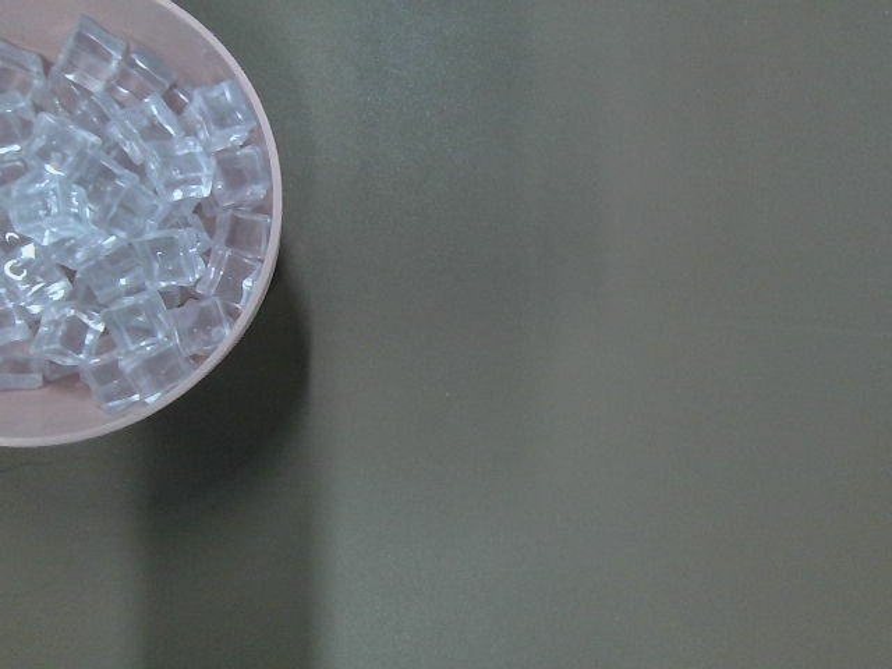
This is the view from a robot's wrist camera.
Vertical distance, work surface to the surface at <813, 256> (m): 0.00
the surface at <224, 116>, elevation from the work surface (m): 0.08
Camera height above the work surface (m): 0.37
